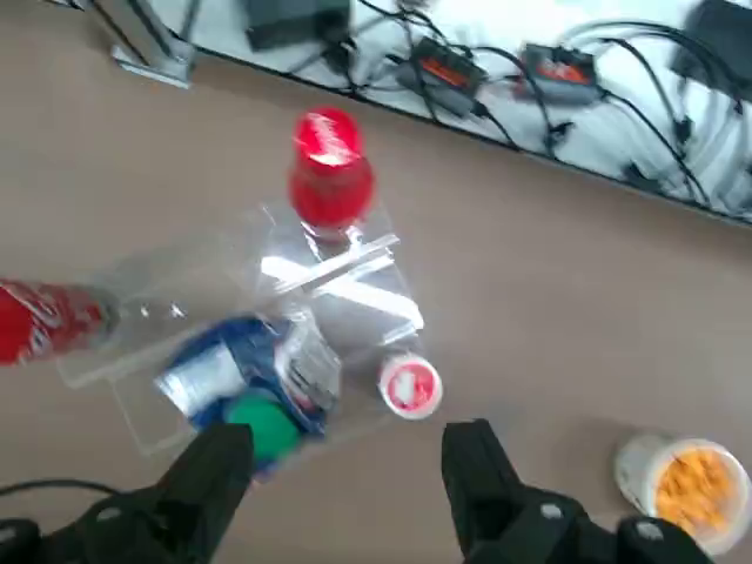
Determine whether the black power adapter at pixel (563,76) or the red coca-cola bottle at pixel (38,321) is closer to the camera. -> the red coca-cola bottle
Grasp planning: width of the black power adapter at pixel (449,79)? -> 59 mm
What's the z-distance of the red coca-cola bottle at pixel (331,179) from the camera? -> 205 mm
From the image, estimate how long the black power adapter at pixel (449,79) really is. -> 86 mm
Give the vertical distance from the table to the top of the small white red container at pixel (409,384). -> 110 mm
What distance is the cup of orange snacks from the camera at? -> 494 mm
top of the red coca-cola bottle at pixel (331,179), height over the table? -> 331 mm
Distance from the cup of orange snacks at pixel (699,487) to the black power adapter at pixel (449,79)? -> 533 mm
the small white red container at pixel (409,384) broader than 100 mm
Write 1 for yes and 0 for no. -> 0
